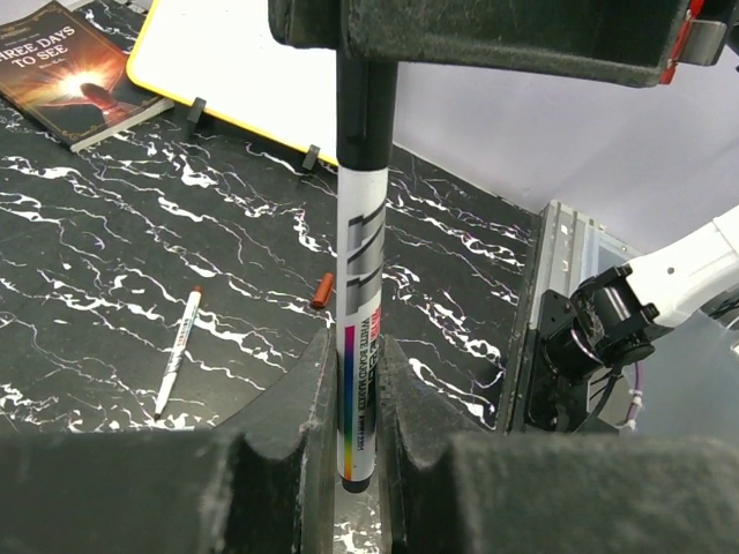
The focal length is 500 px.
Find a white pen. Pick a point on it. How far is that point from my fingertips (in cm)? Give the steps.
Where the fingertips would meet: pixel (357, 344), depth ~ 14.9 cm
White pen: pixel (198, 293), depth ~ 48.1 cm
Ahead = object depth - fingertip depth = 48.1 - 14.9 = 33.2 cm
Right of the fingertips ~ -15.8 cm
Down from the fingertips ~ -0.7 cm
Total distance = sqrt(ahead**2 + right**2 + down**2) = sqrt(33.2**2 + (-15.8)**2 + (-0.7)**2) = 36.8 cm
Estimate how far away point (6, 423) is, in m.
0.37
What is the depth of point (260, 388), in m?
0.45
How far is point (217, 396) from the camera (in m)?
0.44
